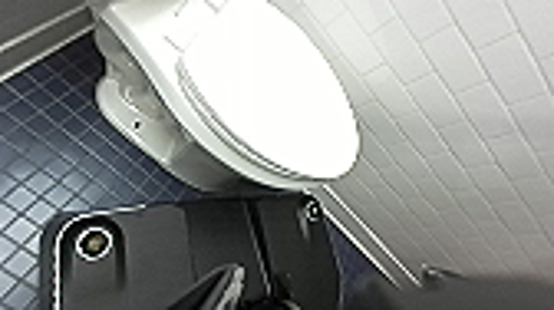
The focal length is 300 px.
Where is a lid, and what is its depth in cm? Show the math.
Pixel: (262, 80)
Endpoints: (209, 31), (349, 170)
Span in the image = sqrt((349 - 209)^2 + (170 - 31)^2) = 197 px
Actual span: about 40.5 cm
Distance = focal length * actual span / span in the image = 300 * 40.5 / 197 = 61.7 cm
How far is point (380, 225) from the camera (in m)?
1.174
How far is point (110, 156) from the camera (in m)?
0.823
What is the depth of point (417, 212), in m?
1.025
